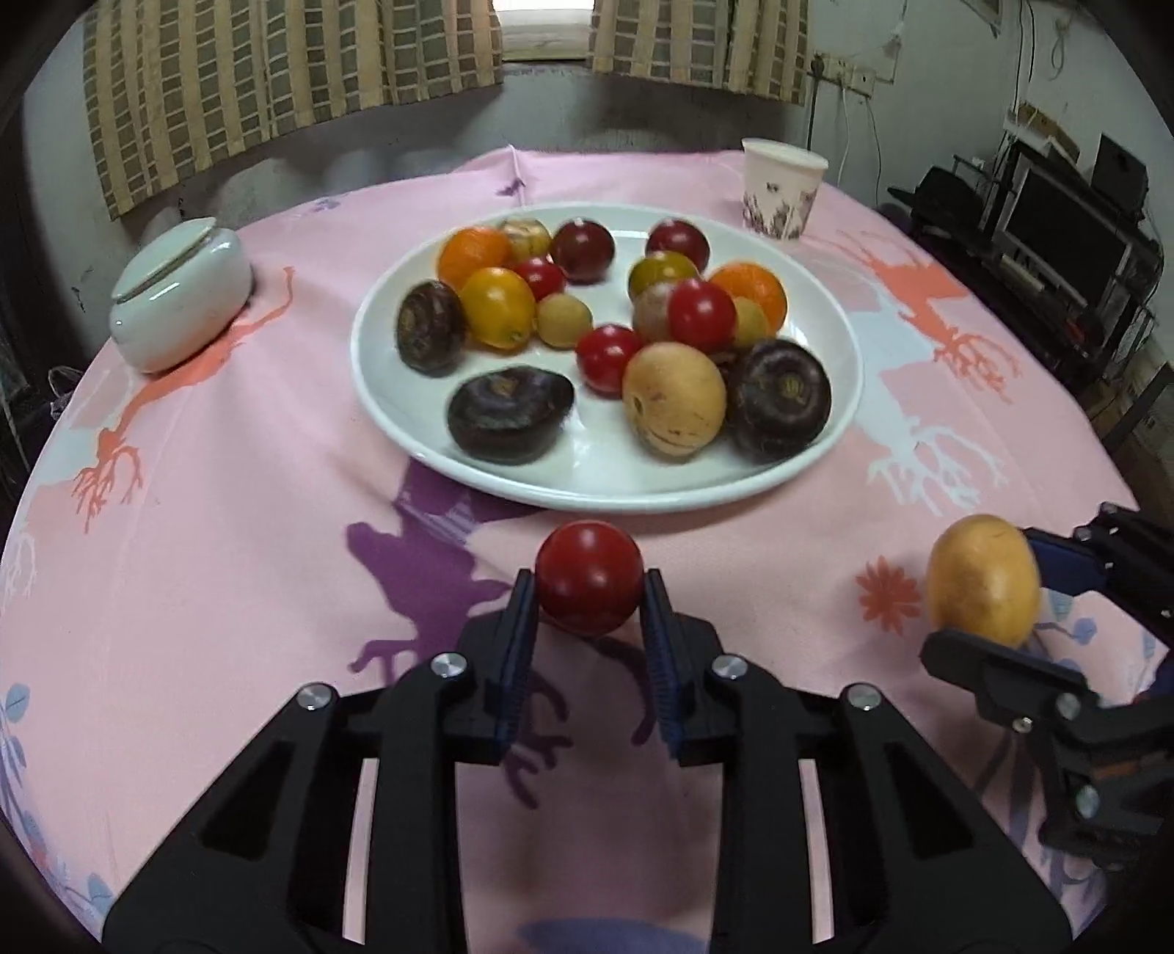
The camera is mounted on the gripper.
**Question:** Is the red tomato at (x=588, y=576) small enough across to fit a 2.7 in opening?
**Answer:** Yes.

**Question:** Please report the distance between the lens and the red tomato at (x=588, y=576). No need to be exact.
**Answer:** 0.11 m.

